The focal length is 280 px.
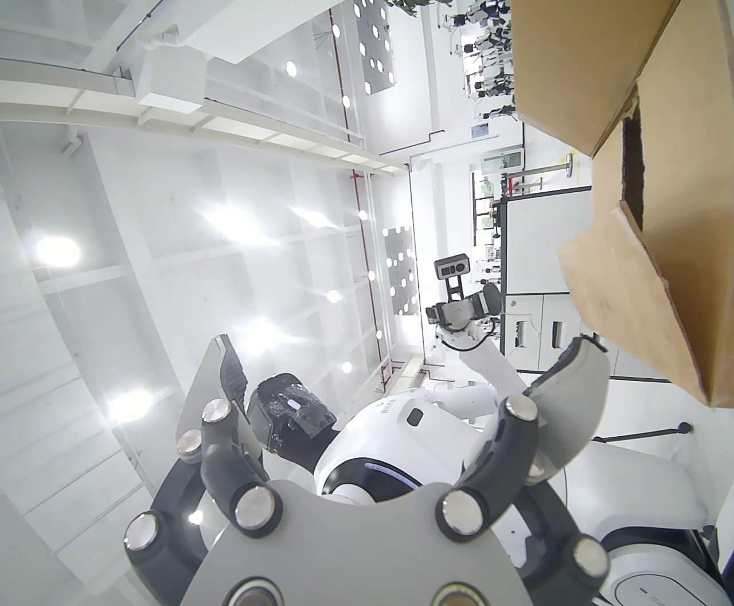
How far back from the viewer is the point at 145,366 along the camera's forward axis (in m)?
2.99

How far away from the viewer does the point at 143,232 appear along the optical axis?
2.84 meters

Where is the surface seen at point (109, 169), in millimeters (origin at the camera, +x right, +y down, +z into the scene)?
(-2477, -1381, 2583)

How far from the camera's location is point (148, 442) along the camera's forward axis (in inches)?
121.52

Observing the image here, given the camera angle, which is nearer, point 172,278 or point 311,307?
point 172,278

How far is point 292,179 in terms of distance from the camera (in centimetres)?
430.8

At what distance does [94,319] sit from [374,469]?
11.172ft

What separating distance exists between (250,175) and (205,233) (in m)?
1.08

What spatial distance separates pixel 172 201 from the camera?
3042 millimetres

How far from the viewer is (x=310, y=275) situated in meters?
4.56

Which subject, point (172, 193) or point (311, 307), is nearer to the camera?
point (172, 193)

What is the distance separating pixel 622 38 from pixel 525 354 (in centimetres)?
105.5

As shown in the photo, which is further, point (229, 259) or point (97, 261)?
point (229, 259)

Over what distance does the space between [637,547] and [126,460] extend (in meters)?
4.17

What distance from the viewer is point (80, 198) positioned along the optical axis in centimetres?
252.9

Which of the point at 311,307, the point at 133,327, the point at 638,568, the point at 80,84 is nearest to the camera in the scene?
the point at 638,568

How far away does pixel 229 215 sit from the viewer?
3548mm

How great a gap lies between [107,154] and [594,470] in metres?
4.00

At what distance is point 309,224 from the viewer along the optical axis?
4580 millimetres

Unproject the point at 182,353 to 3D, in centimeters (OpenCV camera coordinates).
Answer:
(-200.3, 50.8, 311.4)

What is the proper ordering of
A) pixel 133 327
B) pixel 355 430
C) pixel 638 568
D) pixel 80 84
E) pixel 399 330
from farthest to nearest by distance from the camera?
pixel 399 330, pixel 133 327, pixel 80 84, pixel 355 430, pixel 638 568

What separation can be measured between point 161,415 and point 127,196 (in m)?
2.40

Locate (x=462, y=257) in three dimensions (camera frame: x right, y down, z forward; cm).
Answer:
(20.6, -9.9, 56.4)
